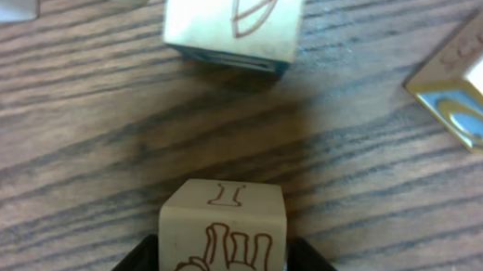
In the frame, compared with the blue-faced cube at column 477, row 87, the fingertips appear lower.
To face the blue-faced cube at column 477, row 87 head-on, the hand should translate 5cm to the right and 6cm up.
